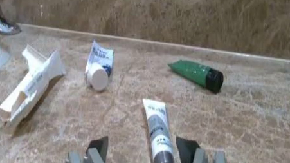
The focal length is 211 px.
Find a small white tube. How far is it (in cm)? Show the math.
Pixel: (157, 132)
Opposite edges: (148, 135), (169, 131)
Span in pixels = √((169 - 148)² + (135 - 131)²) = 21 px
Real span ≈ 2.4 cm
Distance = focal length · real span / span in pixels = 211 · 2.4 / 21 = 24.1 cm
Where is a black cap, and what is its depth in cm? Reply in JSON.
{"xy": [215, 81], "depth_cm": 32.5}
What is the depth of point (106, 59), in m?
0.435
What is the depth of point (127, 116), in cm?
29.5
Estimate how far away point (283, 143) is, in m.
0.244
